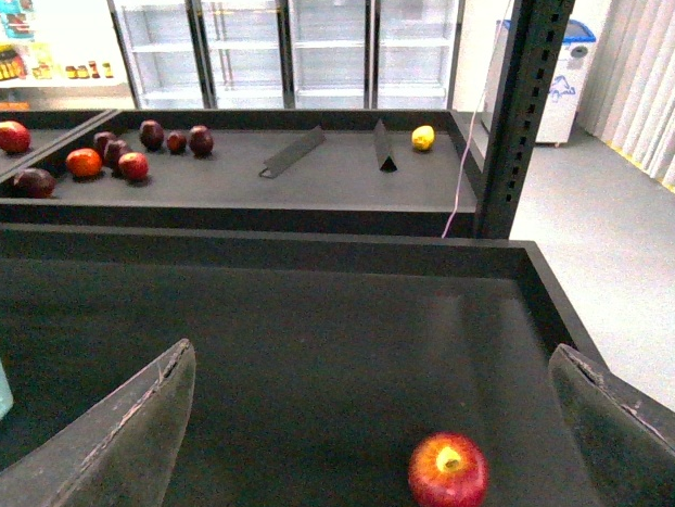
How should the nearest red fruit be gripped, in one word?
Gently
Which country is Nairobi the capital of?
Nairobi is the capital of Kenya.
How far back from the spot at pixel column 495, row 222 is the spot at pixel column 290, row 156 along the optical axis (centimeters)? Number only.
50.7
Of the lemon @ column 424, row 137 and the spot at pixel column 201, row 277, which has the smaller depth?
spot at pixel column 201, row 277
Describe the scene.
A gripper looks over dark, rimmed display surfaces in what looks like a shop. A round red fruit lies near the gripper, with more reddish fruit and a yellow one on the surface behind. Further back are empty white shelves with glass doors and a white and blue freezer.
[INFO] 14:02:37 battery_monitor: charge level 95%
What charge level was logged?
The logged charge level was 95%.
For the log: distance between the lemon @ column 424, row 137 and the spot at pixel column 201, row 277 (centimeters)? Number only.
84.2
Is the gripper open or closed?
The gripper is open.
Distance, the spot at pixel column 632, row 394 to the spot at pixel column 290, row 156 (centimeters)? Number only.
126.5
